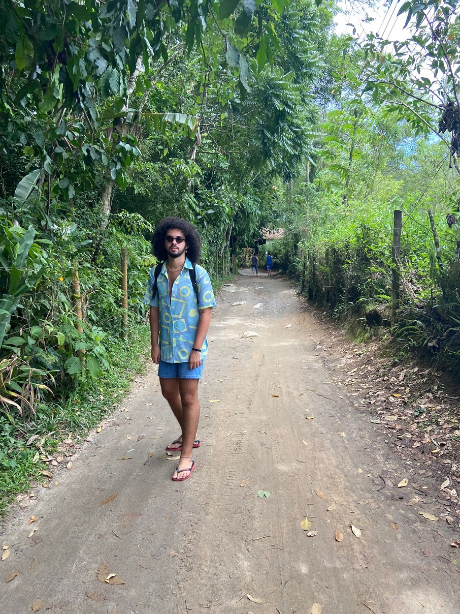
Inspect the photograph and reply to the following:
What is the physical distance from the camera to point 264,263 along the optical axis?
39.0m

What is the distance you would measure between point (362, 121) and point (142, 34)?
516 centimetres

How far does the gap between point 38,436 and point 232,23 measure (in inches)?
155

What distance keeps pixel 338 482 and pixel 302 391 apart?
2313 millimetres

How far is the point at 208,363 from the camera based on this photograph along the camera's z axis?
6898 millimetres

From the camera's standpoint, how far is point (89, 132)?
517cm

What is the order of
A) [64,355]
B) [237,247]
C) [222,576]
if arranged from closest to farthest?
[222,576]
[64,355]
[237,247]

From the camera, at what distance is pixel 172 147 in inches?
403

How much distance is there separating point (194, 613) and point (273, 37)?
3.36 m

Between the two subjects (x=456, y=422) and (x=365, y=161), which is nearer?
(x=456, y=422)

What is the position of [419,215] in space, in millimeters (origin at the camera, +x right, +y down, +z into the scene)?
(3093, -1490, 6430)

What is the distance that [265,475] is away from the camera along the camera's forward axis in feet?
11.0

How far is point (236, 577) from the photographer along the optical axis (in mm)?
2285

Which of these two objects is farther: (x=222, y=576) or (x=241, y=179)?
(x=241, y=179)

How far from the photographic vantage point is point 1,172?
5.02 metres

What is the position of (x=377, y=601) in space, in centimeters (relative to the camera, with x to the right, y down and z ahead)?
(80, 159, 212)

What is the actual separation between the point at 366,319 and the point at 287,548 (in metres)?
5.16

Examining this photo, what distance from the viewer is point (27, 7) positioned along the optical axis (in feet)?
9.25

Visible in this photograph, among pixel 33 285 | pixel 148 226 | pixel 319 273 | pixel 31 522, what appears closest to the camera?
pixel 31 522

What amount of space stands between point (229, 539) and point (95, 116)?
12.4ft

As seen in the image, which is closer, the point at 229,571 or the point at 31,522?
the point at 229,571

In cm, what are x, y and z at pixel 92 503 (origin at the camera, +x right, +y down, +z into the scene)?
(-105, 150, 300)

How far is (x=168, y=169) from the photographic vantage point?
9609 millimetres
